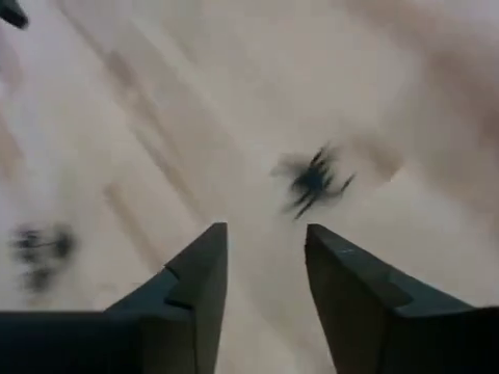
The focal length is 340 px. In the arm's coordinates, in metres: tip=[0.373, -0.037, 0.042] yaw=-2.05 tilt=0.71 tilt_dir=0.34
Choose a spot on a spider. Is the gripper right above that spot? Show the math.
Spider: at (312, 175)
Where the gripper would land: (320, 237)
Offset right in the picture: about -0.003 m
Offset up in the picture: about 0.027 m
Picture right, in the arm's axes = (cos(yaw), sin(yaw)) = (cos(-2.05), sin(-2.05)) = (-0.461, -0.887)
Picture up, in the arm's axes = (-sin(yaw), cos(yaw)) = (0.887, -0.461)
Move = offset right * picture right + offset up * picture up = -0.003 * (-0.461, -0.887) + 0.027 * (0.887, -0.461) = (0.025, -0.010) m
Target = tip + move = (0.373, -0.037) + (0.025, -0.010) = (0.398, -0.047) m
Length of the move = sqrt(0.025^2 + (-0.010)^2) = 0.027 m
Lined up (within 0.02 m)? 0.027 >= 0.02, so no
